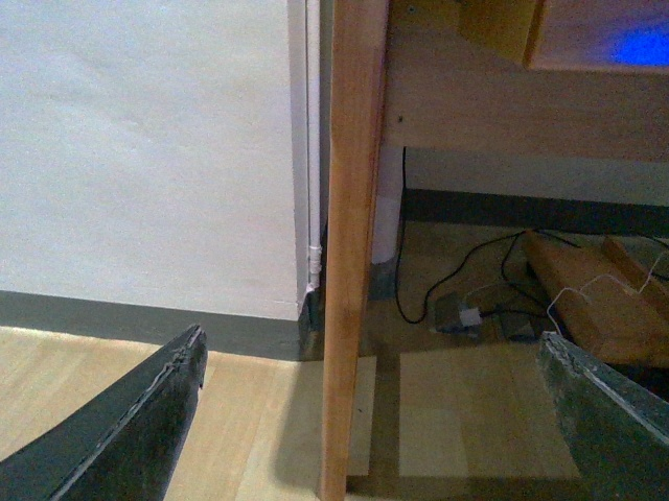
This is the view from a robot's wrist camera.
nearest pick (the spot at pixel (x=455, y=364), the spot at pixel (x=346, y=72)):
the spot at pixel (x=346, y=72)
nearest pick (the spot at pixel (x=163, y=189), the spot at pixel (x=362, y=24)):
the spot at pixel (x=362, y=24)
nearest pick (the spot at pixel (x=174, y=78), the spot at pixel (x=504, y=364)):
the spot at pixel (x=174, y=78)
